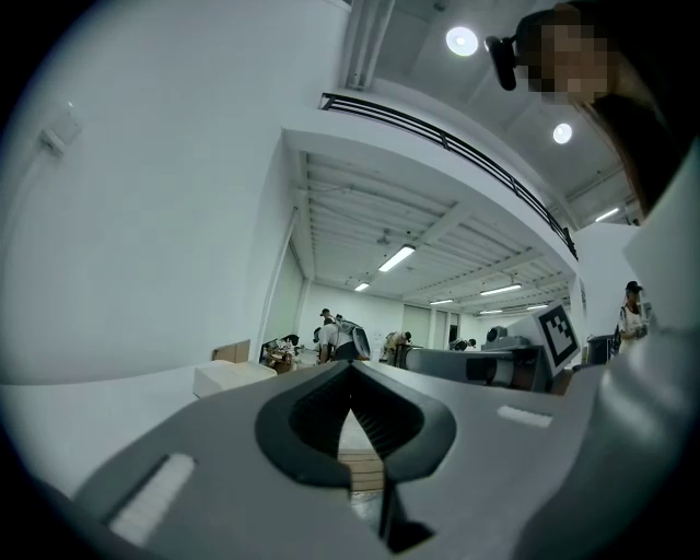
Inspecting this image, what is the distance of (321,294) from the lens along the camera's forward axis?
5.390 meters

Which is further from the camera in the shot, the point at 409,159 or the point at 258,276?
the point at 258,276

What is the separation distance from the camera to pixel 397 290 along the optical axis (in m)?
5.720

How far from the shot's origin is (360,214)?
2412 mm

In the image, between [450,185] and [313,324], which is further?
[313,324]

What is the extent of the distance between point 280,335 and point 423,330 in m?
4.556

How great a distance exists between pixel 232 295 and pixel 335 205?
1.840 meters

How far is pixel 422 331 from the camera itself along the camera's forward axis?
5.281 meters

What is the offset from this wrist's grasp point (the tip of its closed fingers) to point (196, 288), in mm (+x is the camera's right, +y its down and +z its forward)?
(-774, -4, 541)

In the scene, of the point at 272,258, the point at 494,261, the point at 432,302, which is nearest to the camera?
the point at 272,258

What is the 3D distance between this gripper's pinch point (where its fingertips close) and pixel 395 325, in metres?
5.782

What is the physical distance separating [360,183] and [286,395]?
7.007ft

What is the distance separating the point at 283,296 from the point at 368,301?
3.002 metres

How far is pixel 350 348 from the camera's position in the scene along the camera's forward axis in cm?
236.5

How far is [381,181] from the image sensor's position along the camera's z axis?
5.708ft

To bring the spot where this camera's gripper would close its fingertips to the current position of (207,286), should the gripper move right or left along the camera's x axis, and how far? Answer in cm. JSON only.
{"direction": "left", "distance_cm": 78.7}

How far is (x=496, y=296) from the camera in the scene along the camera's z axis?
14.488 ft

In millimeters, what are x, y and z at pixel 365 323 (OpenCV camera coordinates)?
(558, 1509, 5399)

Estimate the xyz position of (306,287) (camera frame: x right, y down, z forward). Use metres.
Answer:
(-1.415, 0.293, 5.392)

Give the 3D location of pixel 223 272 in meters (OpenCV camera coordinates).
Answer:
(-0.783, -0.034, 0.884)

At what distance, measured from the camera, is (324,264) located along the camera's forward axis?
186.64 inches

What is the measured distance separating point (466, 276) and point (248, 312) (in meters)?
4.509

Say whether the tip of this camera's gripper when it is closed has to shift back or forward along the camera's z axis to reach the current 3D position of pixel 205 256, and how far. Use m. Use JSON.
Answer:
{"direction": "forward", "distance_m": 0.573}

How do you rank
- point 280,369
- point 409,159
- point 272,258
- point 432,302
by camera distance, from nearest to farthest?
1. point 409,159
2. point 272,258
3. point 280,369
4. point 432,302

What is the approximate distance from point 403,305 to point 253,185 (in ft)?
18.032

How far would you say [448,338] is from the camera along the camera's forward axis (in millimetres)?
5020

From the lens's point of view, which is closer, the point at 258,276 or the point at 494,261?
the point at 258,276
